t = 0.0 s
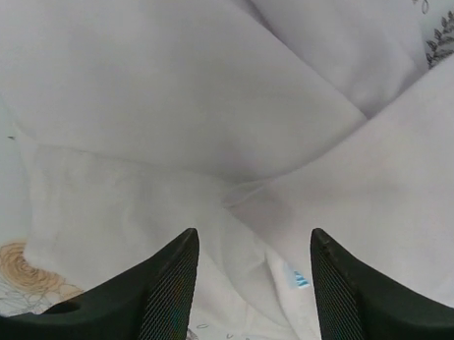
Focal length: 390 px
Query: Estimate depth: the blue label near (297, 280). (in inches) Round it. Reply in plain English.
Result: The estimated depth of the blue label near (297, 280) from the camera is 9 inches.
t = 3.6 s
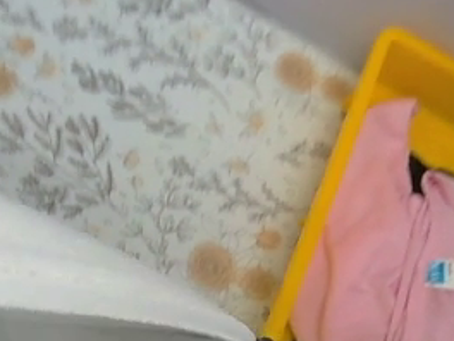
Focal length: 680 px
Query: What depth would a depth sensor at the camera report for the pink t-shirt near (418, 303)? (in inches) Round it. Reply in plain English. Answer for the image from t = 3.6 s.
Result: From where the picture was taken, the pink t-shirt near (418, 303) is about 20 inches away.
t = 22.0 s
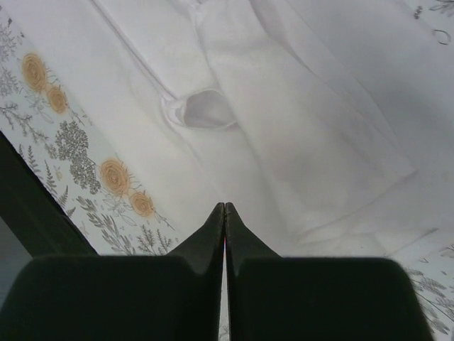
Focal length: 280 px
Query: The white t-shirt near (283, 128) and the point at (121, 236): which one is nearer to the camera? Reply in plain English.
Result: Checking the white t-shirt near (283, 128) against the point at (121, 236), the one with less depth is the white t-shirt near (283, 128).
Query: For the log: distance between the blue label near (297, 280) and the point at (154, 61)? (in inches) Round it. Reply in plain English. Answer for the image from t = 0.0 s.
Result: Straight-line distance, the blue label near (297, 280) to the point at (154, 61): 5 inches.
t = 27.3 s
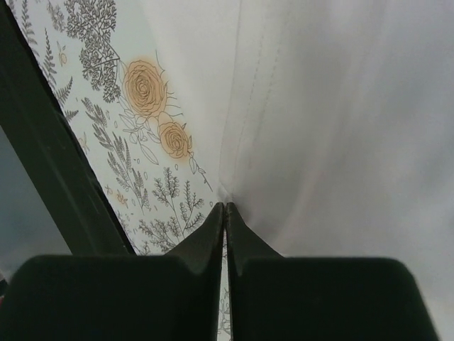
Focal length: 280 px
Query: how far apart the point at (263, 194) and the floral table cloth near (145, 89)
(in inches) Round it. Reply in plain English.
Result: The segment joining the point at (263, 194) and the floral table cloth near (145, 89) has a length of 4 inches.
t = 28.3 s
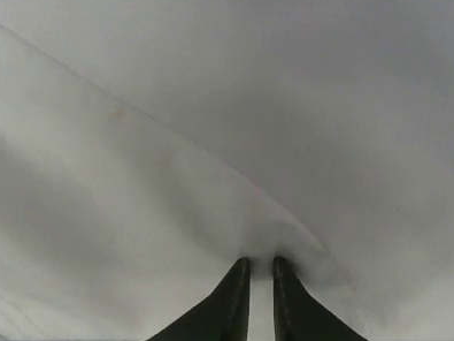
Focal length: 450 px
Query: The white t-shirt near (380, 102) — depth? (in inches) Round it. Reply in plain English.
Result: The white t-shirt near (380, 102) sits 4 inches from the camera.
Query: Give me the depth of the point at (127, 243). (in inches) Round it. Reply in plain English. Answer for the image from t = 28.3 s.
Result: The distance between the lens and the point at (127, 243) is 6 inches.
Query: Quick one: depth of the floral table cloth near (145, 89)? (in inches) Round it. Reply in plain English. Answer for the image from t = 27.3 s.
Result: The floral table cloth near (145, 89) is at a depth of 8 inches.
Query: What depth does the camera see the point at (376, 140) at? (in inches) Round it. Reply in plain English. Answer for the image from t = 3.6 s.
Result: The depth of the point at (376, 140) is 23 inches.
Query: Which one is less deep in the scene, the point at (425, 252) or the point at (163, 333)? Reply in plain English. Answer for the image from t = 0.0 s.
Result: In the depth comparison of the point at (425, 252) and the point at (163, 333), the closer one is the point at (163, 333).
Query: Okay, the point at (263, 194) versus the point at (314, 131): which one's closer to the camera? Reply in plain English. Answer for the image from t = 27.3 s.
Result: Checking the point at (263, 194) against the point at (314, 131), the one with less depth is the point at (314, 131).
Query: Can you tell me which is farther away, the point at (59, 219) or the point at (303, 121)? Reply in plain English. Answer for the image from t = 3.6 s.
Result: Of the two, the point at (59, 219) and the point at (303, 121), the farther is the point at (303, 121).
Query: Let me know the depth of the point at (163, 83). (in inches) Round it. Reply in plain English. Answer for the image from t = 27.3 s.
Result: The photo places the point at (163, 83) at a depth of 7 inches.
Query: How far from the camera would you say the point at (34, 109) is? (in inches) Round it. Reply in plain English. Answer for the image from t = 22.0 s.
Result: The distance from the camera to the point at (34, 109) is 13 inches.
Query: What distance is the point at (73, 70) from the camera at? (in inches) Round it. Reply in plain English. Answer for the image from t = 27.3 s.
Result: The photo places the point at (73, 70) at a depth of 9 inches.
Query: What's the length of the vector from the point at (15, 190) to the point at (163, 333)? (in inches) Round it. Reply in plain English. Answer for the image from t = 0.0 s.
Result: The point at (15, 190) and the point at (163, 333) are 6 inches apart.
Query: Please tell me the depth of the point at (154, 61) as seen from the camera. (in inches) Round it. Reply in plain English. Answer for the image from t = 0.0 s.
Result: In camera coordinates, the point at (154, 61) has a depth of 7 inches.
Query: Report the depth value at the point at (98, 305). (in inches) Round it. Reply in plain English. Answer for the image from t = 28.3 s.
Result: The camera sees the point at (98, 305) at a depth of 7 inches.
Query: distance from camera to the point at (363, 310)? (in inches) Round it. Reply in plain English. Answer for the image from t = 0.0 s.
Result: The scene depth at the point at (363, 310) is 3 inches.
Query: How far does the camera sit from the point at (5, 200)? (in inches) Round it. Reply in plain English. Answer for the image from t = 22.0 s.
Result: Measured from the camera, the point at (5, 200) is 16 inches away.
